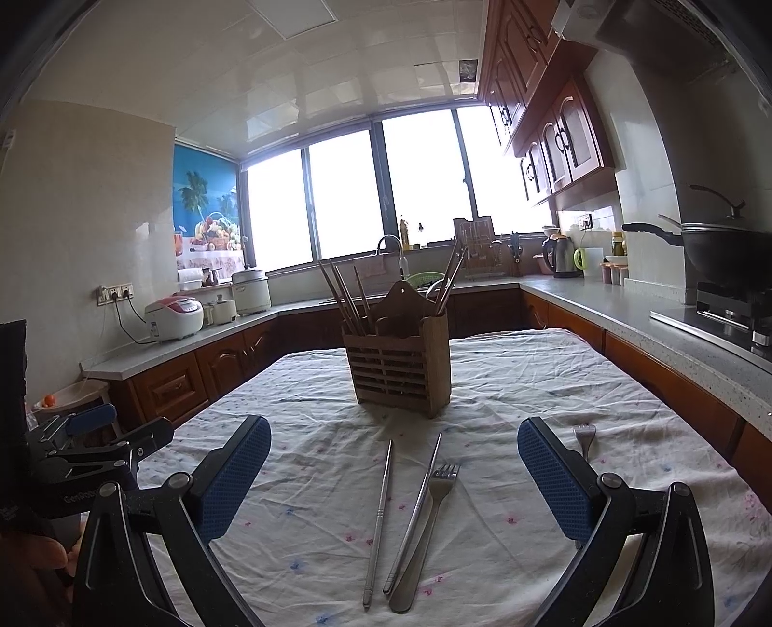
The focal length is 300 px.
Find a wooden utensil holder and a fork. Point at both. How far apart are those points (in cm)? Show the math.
Wooden utensil holder: at (406, 373), depth ≈ 40.3 cm
Fork: at (443, 477), depth ≈ 25.2 cm
Difference in the image plane ≈ 8.5 cm
Depth difference = 40.3 − 25.2 = 15.1 cm
Total distance = √(difference in the image plane² + depth difference²) = √(8.5² + 15.1²) = 17.3 cm
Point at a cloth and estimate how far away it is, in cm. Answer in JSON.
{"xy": [293, 552], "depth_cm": 18.7}
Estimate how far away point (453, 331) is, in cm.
157.4
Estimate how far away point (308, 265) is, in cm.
235.2
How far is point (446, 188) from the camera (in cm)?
210.0
